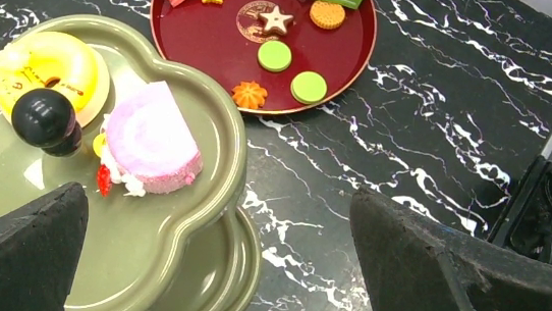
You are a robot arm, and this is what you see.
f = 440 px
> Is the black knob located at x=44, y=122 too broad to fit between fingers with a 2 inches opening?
no
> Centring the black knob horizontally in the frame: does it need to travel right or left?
right
